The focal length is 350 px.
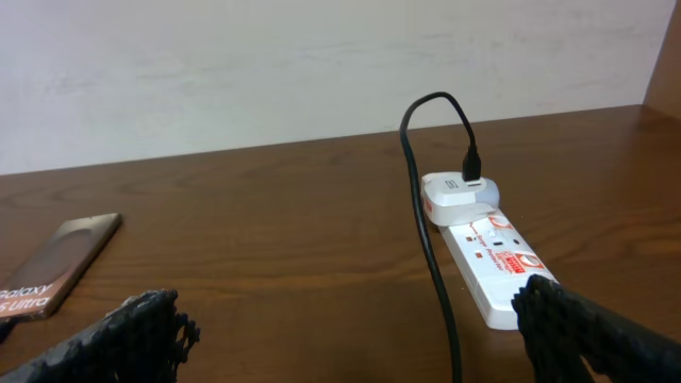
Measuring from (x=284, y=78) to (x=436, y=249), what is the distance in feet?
1.223

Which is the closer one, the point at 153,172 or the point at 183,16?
the point at 183,16

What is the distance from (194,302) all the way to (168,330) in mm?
256

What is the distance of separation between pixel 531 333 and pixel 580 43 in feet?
2.098

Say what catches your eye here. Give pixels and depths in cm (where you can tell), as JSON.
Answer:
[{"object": "socket", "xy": [495, 261], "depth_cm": 29.2}, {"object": "charger cable", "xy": [428, 247]}, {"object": "phone", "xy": [59, 267], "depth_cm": 37.0}, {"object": "white adapter", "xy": [458, 194], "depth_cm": 33.0}]

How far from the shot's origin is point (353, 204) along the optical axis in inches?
17.13

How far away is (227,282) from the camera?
1.118 feet

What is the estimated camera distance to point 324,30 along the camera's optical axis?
20.78 inches

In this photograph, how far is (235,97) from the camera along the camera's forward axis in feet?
1.883

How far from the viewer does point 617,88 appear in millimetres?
595

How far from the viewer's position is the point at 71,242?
1.341 ft

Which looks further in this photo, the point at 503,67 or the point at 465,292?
the point at 503,67

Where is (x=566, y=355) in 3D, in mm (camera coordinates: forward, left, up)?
(78, -53, -38)

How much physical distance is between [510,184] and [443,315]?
232mm

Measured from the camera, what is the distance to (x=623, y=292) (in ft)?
0.932

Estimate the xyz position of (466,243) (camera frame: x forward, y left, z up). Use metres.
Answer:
(0.314, -0.118, -0.048)

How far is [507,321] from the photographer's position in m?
0.260

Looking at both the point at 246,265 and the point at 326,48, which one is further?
the point at 326,48
